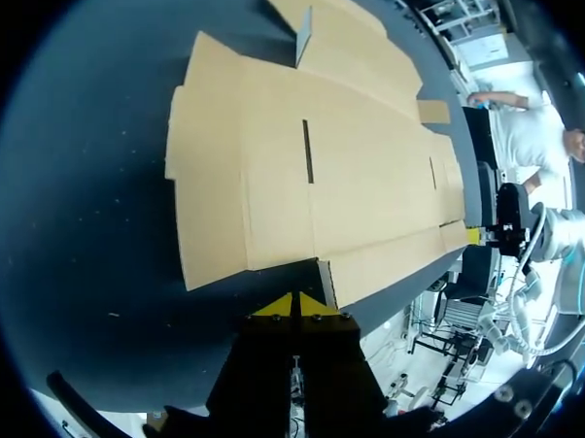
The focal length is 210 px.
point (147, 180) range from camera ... 3.2 inches
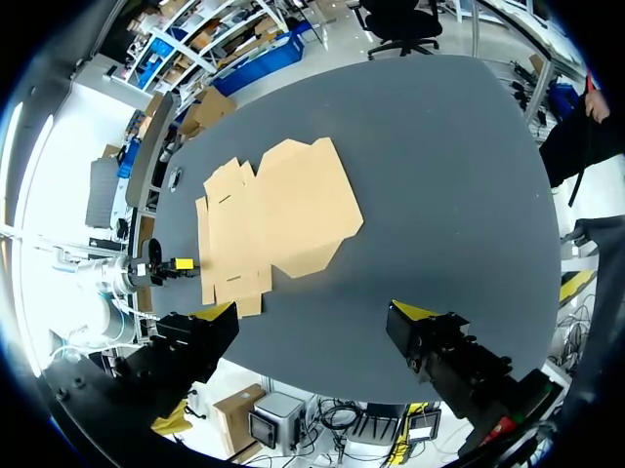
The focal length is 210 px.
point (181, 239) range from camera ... 21.1 inches
